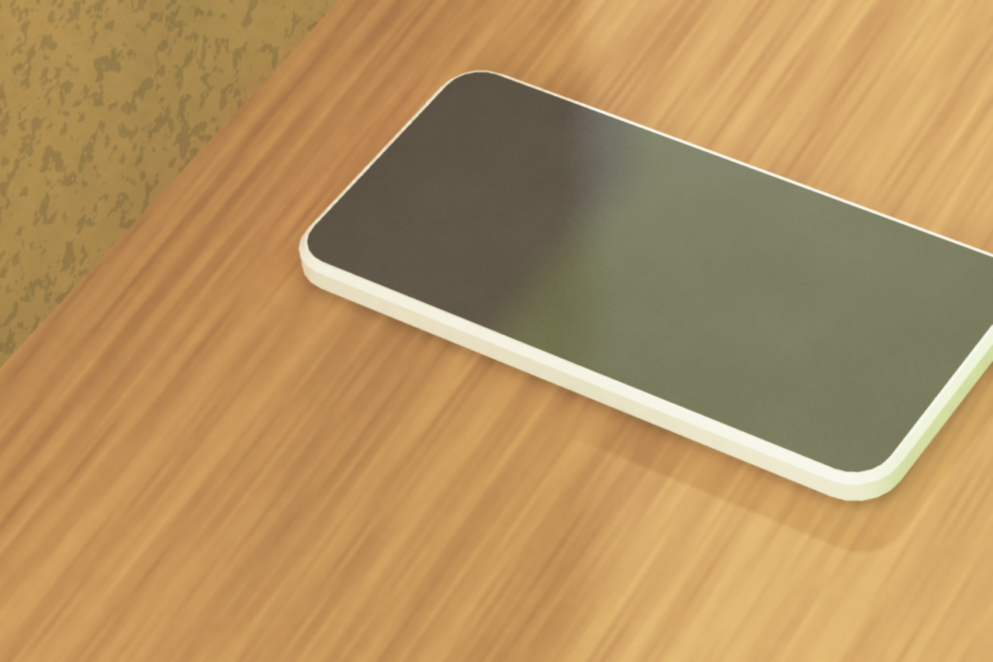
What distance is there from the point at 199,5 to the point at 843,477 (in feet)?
0.635

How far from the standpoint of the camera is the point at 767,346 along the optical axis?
2.792 ft

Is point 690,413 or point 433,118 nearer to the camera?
point 690,413

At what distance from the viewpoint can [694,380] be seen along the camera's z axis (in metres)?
0.846

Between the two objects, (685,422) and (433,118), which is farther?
(433,118)

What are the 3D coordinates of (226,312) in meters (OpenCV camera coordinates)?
(-0.060, -0.004, 0.889)

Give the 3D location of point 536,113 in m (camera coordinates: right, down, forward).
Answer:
(0.009, -0.050, 0.911)

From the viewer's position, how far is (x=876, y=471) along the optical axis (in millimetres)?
823

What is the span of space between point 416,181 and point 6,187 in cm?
9.5

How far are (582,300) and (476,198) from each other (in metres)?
0.042

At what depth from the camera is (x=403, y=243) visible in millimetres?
886

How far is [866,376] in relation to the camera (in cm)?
84.2

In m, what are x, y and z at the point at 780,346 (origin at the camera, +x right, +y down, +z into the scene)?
(0.061, 0.003, 0.851)

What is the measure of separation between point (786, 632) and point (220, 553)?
0.122 m

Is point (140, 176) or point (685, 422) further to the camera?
point (140, 176)

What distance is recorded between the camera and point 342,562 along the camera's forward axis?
832 millimetres

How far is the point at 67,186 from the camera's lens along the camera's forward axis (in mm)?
884

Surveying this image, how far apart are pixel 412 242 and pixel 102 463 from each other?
86 mm

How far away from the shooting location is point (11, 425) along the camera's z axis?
0.871m

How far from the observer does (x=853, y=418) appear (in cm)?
83.4

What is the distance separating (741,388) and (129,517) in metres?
0.133
